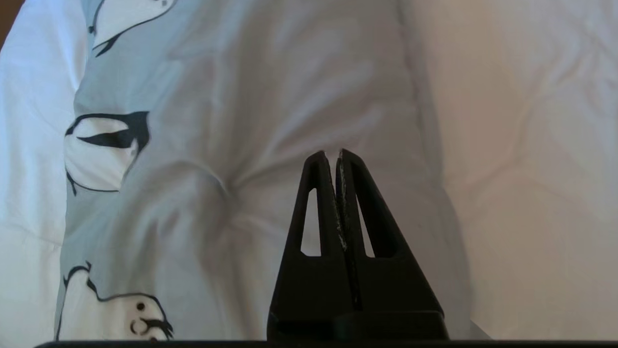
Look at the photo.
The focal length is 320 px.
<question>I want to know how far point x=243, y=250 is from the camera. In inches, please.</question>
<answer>6.9 inches</answer>
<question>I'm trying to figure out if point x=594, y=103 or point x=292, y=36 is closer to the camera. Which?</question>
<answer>point x=292, y=36</answer>
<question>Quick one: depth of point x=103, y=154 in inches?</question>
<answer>8.5 inches</answer>
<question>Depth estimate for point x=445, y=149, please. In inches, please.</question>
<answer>12.9 inches</answer>
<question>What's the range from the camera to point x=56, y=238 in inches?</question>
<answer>13.7 inches</answer>
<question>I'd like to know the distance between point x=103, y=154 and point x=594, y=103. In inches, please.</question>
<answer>17.7 inches</answer>
